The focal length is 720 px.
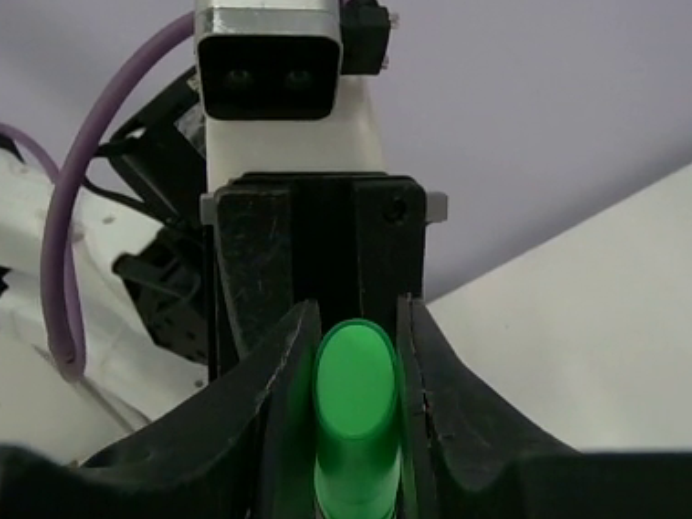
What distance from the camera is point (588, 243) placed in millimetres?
667

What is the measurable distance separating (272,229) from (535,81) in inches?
21.91

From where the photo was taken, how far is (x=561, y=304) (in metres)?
0.623

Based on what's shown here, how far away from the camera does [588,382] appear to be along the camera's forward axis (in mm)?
536

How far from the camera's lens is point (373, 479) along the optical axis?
11.8 centimetres

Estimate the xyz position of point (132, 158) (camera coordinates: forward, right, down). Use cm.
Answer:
(29.3, -8.6, -4.1)

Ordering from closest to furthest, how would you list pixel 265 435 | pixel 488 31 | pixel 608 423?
pixel 265 435, pixel 608 423, pixel 488 31

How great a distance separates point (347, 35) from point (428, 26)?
475 millimetres

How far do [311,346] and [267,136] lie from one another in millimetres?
120

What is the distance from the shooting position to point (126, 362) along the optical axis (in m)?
0.477

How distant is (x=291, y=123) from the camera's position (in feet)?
0.756

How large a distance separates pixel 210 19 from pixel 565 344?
457mm

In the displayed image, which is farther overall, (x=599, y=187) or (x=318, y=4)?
(x=599, y=187)

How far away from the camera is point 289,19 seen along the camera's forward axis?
20.4 centimetres

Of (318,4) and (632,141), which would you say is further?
(632,141)

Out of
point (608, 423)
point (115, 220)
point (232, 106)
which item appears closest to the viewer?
point (232, 106)

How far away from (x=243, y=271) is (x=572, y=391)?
401 millimetres

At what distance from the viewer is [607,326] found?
57.2cm

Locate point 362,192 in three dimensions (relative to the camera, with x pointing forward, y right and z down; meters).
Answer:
(0.212, 0.005, -0.020)

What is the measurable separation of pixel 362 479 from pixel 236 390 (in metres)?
0.031

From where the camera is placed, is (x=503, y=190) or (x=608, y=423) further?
(x=503, y=190)

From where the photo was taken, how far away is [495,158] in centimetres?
73.3

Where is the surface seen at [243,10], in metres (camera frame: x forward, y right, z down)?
(0.202, -0.029, -0.070)
